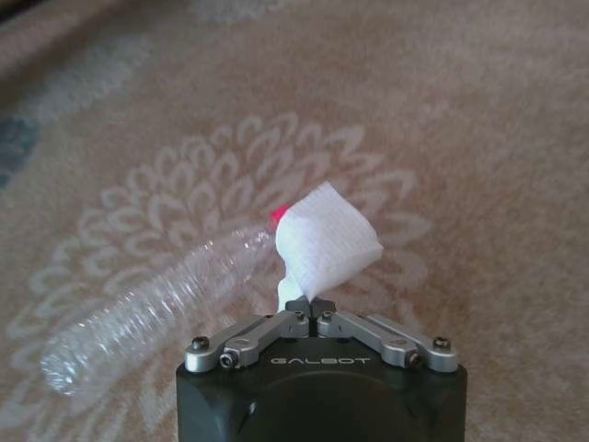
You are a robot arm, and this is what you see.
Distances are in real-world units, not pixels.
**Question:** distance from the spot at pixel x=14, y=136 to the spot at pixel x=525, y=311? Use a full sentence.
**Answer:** Between the spot at pixel x=14, y=136 and the spot at pixel x=525, y=311, the distance is 0.861 m.

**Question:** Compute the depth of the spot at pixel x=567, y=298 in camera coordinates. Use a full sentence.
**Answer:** The spot at pixel x=567, y=298 appears at a camera distance of 0.249 m.

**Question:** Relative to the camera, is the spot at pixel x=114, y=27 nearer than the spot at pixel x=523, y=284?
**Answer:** Nope

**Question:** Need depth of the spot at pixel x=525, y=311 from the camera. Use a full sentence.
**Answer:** The range from the camera to the spot at pixel x=525, y=311 is 0.252 m.

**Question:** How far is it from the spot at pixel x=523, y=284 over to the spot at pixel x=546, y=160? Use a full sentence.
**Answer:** From the spot at pixel x=523, y=284 to the spot at pixel x=546, y=160 it is 0.131 m.

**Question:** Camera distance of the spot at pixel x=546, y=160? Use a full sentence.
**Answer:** The distance between the camera and the spot at pixel x=546, y=160 comes out to 0.320 m.

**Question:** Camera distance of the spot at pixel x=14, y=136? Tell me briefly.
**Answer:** The depth of the spot at pixel x=14, y=136 is 0.693 m.

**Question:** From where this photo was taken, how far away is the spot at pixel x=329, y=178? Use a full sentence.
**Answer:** The spot at pixel x=329, y=178 lies at roughly 0.384 m from the camera.

